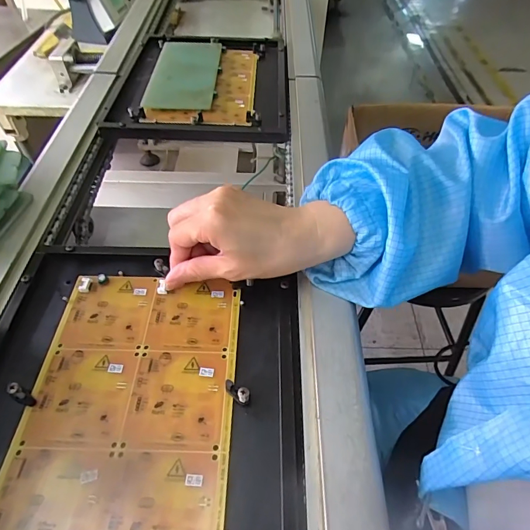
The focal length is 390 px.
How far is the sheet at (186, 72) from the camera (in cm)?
55.9
